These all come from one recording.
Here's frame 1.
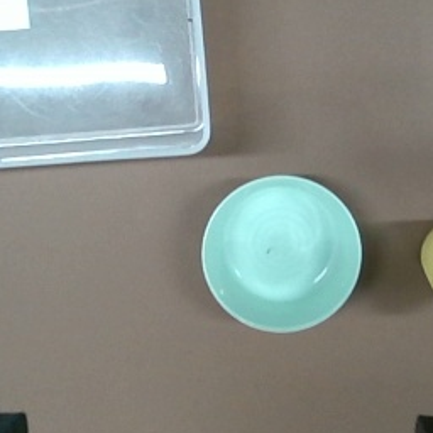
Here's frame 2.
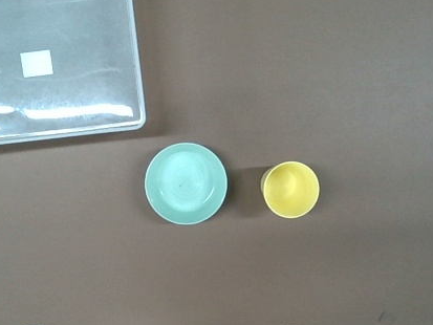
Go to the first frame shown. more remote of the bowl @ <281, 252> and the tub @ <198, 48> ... The bowl
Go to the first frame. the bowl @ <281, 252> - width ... 12.4 centimeters
